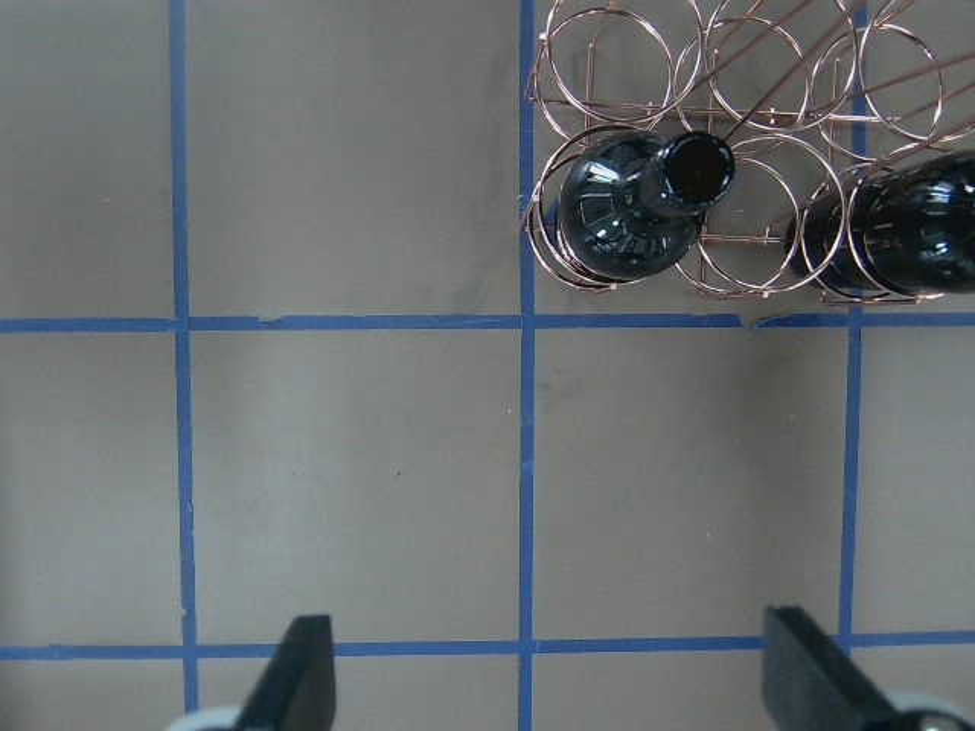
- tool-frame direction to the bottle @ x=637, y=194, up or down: Up.
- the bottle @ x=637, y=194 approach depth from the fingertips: 144 mm.
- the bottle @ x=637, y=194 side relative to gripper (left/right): Right.
